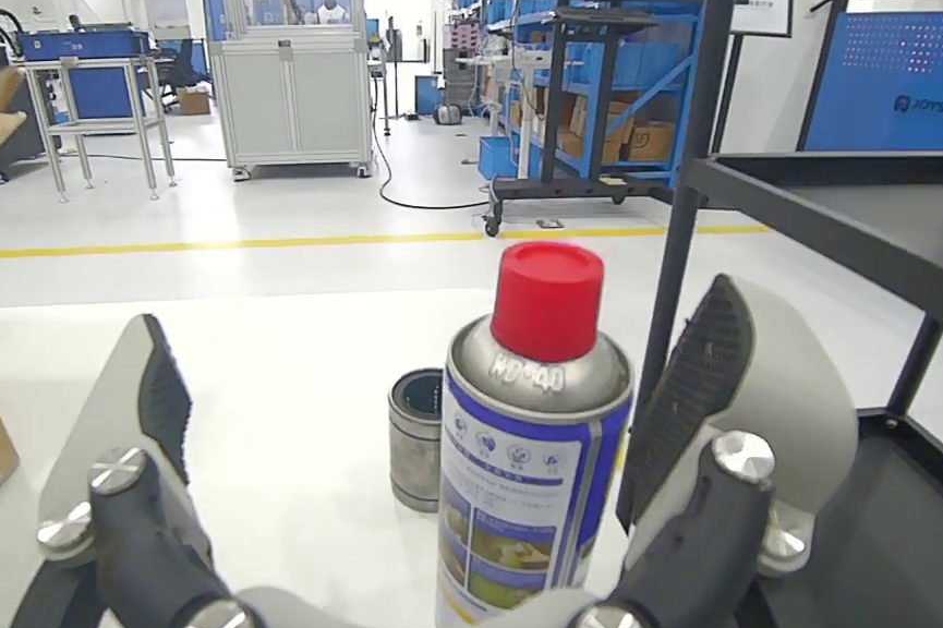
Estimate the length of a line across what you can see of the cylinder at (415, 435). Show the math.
Real size ≈ 8.1 cm
Edges: (415, 370), (415, 509)
Apparent size = 509 − 370 = 139 px
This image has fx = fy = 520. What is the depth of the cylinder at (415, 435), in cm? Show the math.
Depth = focal length × real size / apparent size = 520 × 8.1 / 139 = 30.3 cm
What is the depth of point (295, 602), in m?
0.06
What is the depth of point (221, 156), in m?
3.80
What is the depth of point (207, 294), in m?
1.89
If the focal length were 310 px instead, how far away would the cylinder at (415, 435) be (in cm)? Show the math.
Depth = focal length × real size / apparent size = 310 × 8.1 / 139 = 18.1 cm
